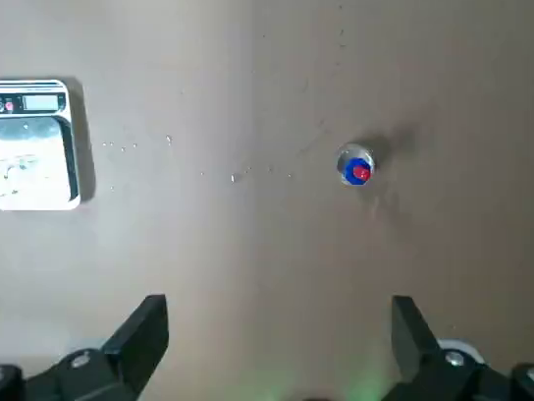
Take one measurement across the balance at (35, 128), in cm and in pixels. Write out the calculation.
Physical span ≈ 20.4 cm
Edge pixels: (35, 79), (35, 209)
Apparent span = 209 − 79 = 130 px
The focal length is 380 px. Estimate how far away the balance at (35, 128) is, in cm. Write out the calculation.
Distance from the camera = focal length × physical span ÷ apparent span = 380 × 20.4 ÷ 130 = 59.6 cm
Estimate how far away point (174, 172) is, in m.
0.614
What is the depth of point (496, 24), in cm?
55.6
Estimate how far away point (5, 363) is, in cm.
69.0
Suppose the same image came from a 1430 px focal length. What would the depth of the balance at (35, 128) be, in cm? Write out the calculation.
Distance from the camera = focal length × physical span ÷ apparent span = 1430 × 20.4 ÷ 130 = 224.4 cm
